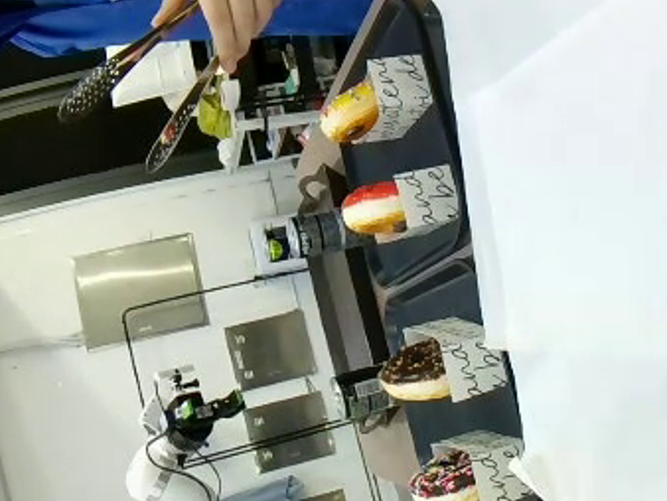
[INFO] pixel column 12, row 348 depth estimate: 115.8 in.
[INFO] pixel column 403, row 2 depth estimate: 25.4 in.
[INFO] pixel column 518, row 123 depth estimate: 19.3 in.
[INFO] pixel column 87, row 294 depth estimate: 119.2 in.
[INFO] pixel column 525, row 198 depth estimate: 19.3 in.
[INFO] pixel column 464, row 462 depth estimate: 24.2 in.
